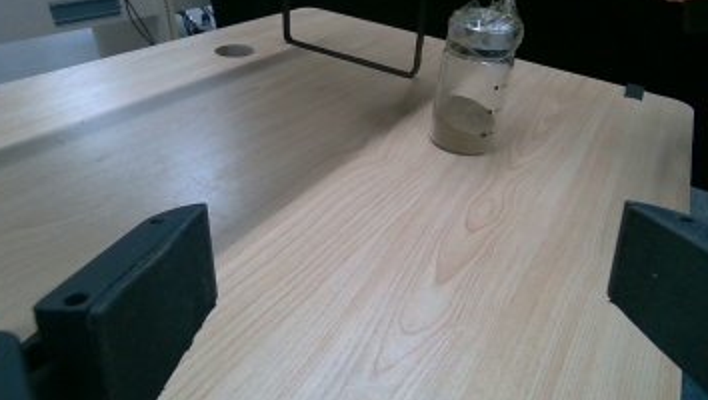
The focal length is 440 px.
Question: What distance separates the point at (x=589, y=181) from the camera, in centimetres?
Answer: 46.3 cm

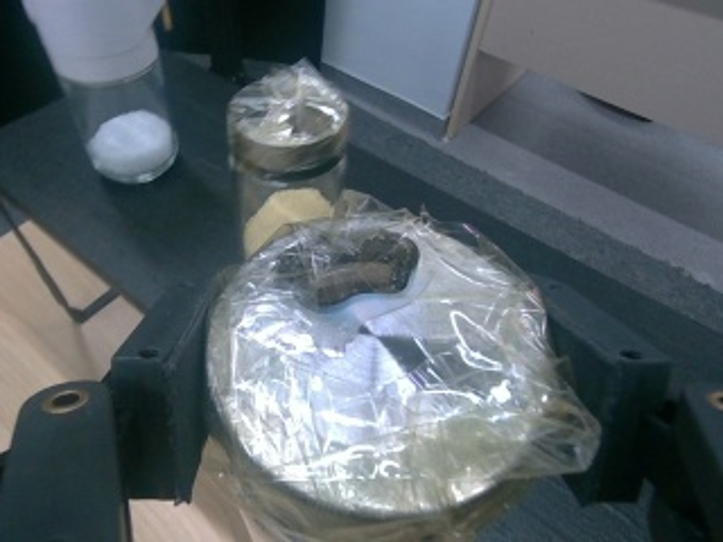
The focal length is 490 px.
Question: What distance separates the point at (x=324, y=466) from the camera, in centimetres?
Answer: 7.3 cm

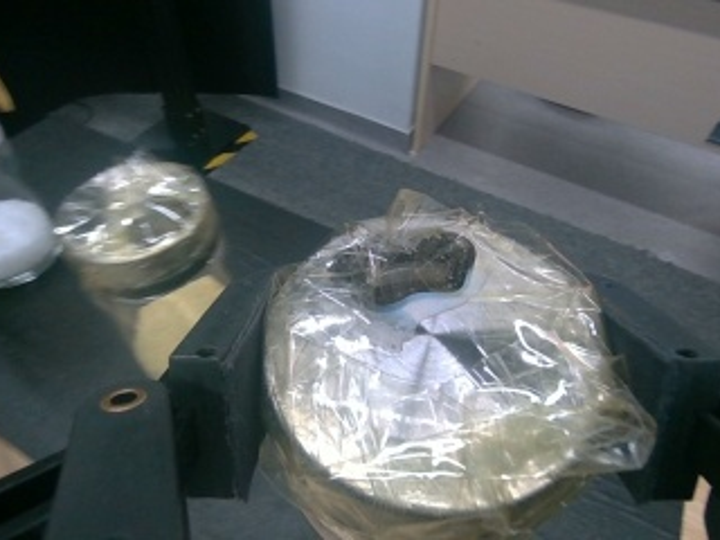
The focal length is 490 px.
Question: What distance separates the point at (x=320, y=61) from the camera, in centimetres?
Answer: 180.8 cm

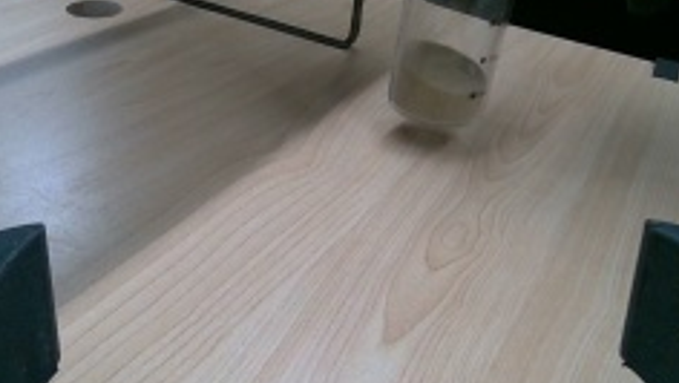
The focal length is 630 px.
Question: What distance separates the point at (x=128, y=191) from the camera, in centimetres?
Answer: 41.8 cm

